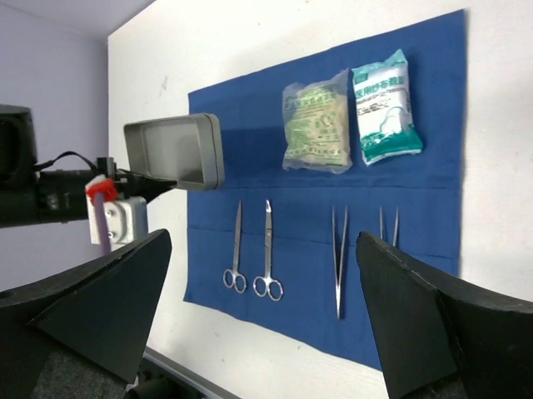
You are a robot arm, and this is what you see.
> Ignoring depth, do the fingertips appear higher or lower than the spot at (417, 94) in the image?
In the image, the fingertips appear lower than the spot at (417, 94).
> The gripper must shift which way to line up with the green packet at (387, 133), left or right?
I'd say right.
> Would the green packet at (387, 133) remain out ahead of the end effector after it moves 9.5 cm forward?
Yes
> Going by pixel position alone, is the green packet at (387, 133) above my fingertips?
Yes.
